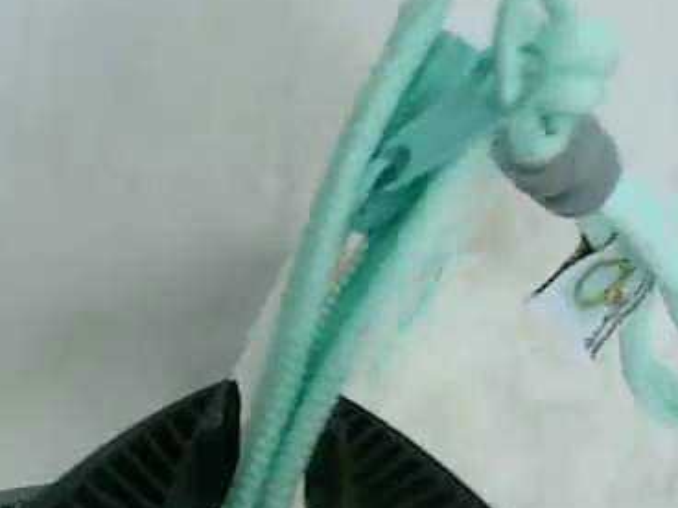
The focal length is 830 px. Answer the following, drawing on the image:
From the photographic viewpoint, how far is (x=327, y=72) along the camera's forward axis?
0.319 meters

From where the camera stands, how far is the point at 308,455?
0.403 ft

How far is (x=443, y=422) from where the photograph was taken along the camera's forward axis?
294 millimetres

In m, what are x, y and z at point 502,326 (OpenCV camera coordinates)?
(0.058, 0.026, 0.297)

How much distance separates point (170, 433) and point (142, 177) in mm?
215

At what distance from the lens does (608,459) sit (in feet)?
0.938

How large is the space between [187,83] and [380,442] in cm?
23.6

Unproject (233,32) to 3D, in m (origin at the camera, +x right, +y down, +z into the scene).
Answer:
(-0.042, -0.087, 0.327)

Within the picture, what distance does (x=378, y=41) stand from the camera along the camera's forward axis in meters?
0.319

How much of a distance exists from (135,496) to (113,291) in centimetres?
22.3

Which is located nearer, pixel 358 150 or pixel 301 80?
pixel 358 150

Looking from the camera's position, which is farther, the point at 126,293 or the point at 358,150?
the point at 126,293

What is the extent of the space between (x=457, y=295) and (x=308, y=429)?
18.4 centimetres

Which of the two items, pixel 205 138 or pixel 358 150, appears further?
pixel 205 138

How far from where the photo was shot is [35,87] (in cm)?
33.4

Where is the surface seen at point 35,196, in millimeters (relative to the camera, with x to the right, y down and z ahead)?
(-121, -23, 327)

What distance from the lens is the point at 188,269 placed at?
314 millimetres

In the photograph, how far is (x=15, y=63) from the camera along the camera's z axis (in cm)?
33.6

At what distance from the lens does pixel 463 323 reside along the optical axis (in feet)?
0.979

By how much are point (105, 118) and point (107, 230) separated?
46 mm

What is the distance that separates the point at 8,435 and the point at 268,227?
0.128 m
